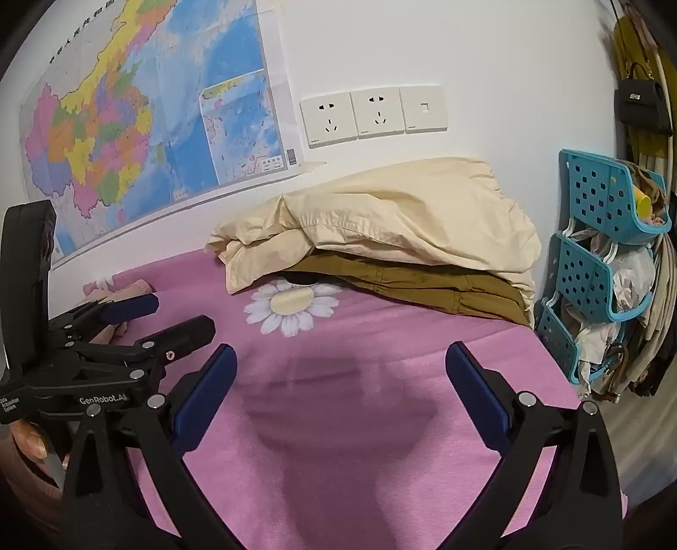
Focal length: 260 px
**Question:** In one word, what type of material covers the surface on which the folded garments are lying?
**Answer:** Fabric

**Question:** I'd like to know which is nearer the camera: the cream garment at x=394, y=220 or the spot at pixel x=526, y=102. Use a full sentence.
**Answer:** Between the cream garment at x=394, y=220 and the spot at pixel x=526, y=102, the one that comes first in depth is the cream garment at x=394, y=220.

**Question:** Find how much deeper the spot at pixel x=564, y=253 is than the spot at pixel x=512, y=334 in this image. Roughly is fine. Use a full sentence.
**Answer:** From the viewpoint, the spot at pixel x=564, y=253 is farther than the spot at pixel x=512, y=334 by approximately 28 cm.

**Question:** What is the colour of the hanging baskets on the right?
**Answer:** The hanging baskets are blue.

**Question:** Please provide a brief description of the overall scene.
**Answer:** Folded garments lie on a fabric-covered surface decorated with a daisy, beside a white wall bearing a map and electrical sockets. Hanging baskets filled with assorted items are on the right, and parts of a black gripper with blue pads are visible in the foreground.

